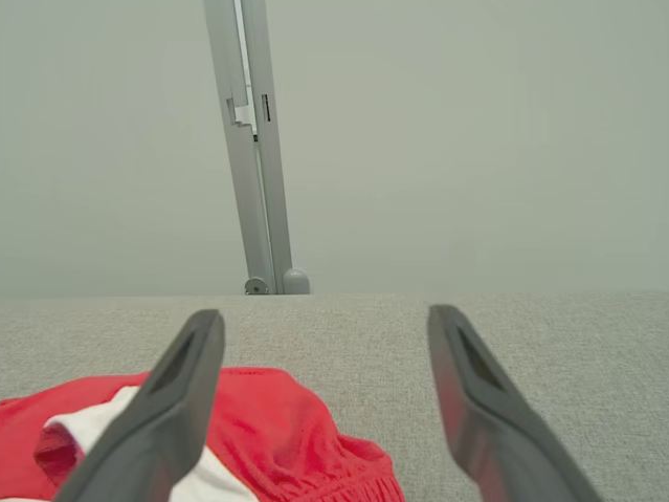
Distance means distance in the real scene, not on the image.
| distance from the point at [114, 481] to the point at [565, 148] | 0.734 m |
| camera depth of the point at [277, 440] | 0.194 m |
| the point at [440, 257] observed depth | 0.776 m |
| distance the point at [440, 257] to the point at [277, 440] | 0.612 m |
